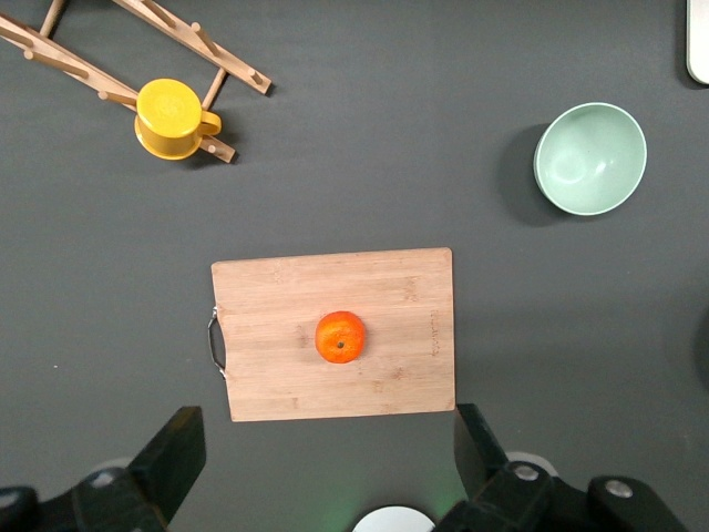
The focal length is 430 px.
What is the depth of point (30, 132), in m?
0.572
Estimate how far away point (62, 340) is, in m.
0.622
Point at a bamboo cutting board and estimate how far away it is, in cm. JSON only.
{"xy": [271, 302], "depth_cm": 60.2}
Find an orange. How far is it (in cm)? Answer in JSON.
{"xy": [340, 333], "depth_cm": 55.2}
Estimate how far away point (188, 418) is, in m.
0.139
